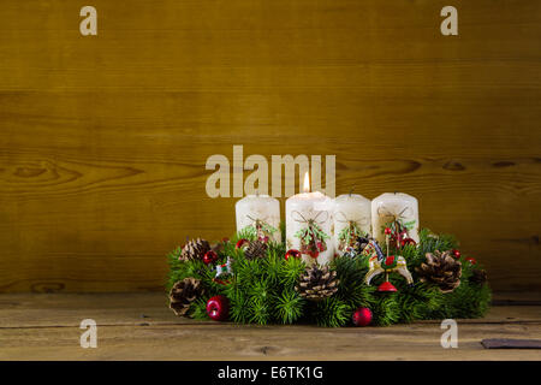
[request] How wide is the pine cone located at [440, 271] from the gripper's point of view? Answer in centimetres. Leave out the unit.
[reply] 5.1
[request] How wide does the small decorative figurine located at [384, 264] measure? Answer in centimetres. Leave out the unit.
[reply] 5.4
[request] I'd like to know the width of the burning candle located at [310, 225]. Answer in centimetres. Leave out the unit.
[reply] 5.7
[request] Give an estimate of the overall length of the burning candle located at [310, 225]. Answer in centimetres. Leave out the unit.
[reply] 11.0
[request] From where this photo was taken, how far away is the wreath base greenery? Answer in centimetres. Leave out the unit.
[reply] 104.2
